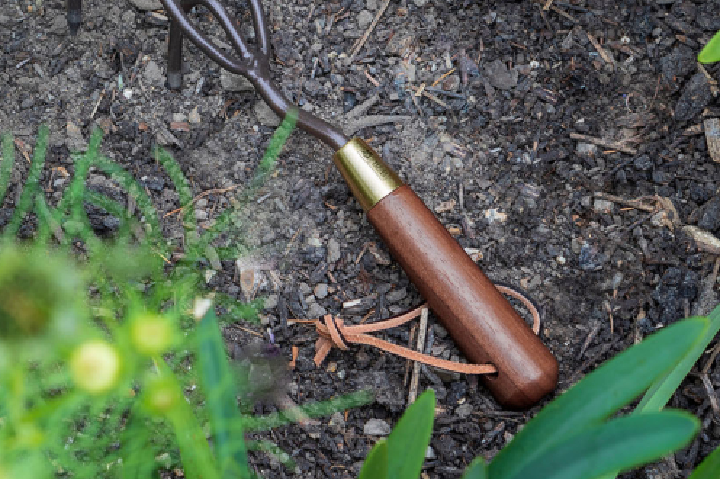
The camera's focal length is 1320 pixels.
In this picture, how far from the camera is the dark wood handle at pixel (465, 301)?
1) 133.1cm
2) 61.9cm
2
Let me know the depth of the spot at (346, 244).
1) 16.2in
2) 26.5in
2
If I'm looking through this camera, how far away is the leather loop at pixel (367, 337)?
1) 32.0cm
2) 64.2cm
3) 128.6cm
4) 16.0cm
2
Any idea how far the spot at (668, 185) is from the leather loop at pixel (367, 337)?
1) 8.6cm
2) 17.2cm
2
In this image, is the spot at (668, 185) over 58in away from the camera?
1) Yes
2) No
2
